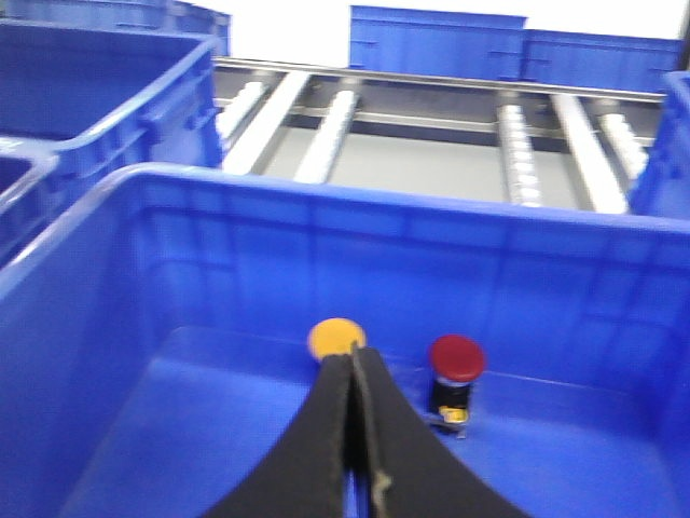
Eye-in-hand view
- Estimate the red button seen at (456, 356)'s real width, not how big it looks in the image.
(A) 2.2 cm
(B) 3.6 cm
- B
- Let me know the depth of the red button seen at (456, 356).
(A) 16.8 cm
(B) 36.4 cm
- B
